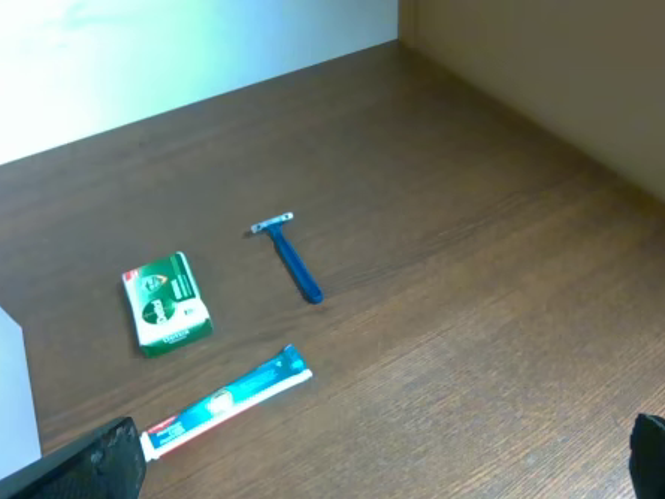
**Would nudging the toothpaste tube seen at (x=283, y=372) rightward in the camera's view give it more room from the green packet seen at (x=171, y=314)? Return JSON.**
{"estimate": "yes"}

**To shift a digital zoom from framing the green packet seen at (x=171, y=314) to framing the toothpaste tube seen at (x=283, y=372), which horizontal direction must the view pan in the image, right or left? Return JSON.**
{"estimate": "right"}

